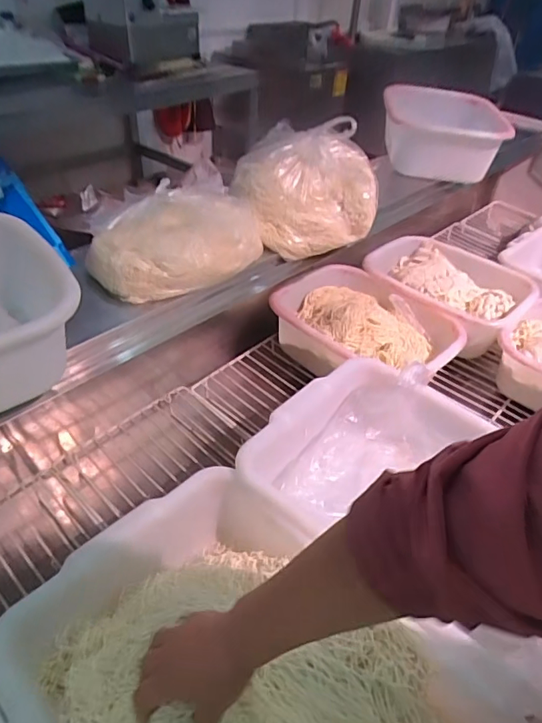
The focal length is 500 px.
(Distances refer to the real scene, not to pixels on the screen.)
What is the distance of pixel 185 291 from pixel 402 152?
31.11 inches

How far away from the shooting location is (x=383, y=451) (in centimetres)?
93.3

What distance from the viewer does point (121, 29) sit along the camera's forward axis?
212.8 centimetres

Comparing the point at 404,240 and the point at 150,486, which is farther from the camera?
the point at 404,240

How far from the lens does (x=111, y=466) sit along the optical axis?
0.935 meters

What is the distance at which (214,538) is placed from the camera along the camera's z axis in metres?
0.784

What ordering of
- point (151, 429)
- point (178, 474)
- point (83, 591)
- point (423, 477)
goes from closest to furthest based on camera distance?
point (423, 477) < point (83, 591) < point (178, 474) < point (151, 429)

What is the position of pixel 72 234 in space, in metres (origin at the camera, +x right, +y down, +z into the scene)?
(-0.895, -0.570, 2.268)

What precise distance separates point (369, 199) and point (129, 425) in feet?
2.123

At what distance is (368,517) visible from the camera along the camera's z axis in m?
0.363

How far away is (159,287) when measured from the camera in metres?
0.776

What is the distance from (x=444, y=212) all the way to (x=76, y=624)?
1.732 m

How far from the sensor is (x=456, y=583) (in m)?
0.269

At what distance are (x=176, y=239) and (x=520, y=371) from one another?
28.88 inches

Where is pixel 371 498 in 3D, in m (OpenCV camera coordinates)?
(0.075, 0.102, 0.375)

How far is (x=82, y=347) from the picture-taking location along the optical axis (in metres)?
0.702

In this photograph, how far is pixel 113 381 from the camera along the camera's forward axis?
3.310 feet

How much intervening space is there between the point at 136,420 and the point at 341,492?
1.431ft

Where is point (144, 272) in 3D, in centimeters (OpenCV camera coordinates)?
(-19.1, -13.4, 76.0)

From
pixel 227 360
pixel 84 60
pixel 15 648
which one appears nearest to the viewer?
pixel 15 648

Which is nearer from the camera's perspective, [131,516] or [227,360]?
[131,516]

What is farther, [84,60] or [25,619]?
[84,60]

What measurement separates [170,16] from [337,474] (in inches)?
81.66
